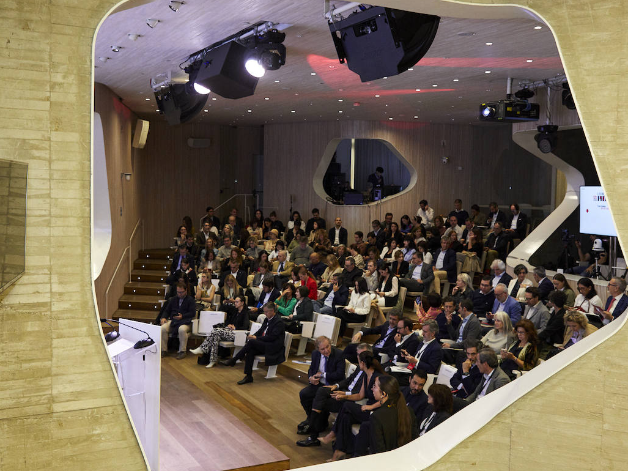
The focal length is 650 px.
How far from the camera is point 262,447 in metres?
5.89

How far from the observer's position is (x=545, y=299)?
7.68m

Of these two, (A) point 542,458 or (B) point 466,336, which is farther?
(B) point 466,336

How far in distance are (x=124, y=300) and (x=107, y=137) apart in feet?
10.4

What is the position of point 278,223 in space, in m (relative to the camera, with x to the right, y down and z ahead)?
(-0.80, -0.27, 14.83)

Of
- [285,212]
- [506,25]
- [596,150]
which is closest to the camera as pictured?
[596,150]

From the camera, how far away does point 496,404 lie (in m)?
3.85

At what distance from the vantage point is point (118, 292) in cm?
1138

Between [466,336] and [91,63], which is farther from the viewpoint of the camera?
[466,336]

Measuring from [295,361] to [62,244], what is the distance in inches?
232

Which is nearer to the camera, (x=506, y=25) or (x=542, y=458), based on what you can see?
(x=542, y=458)

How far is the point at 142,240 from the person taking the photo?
596 inches

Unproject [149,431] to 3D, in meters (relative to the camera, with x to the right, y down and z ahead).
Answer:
(-1.32, 1.58, 5.27)

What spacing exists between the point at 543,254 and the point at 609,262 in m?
1.28

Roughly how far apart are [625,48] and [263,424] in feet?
15.6

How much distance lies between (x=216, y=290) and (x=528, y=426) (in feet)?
23.7

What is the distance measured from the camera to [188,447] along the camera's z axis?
5917 mm

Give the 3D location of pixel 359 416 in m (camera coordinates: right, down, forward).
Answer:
(0.39, 1.56, 5.56)

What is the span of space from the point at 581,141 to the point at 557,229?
165 centimetres

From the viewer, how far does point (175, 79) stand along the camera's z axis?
328 inches

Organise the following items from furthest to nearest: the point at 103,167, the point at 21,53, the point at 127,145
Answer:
1. the point at 127,145
2. the point at 103,167
3. the point at 21,53

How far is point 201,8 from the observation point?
17.9ft

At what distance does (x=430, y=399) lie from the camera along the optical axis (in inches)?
189
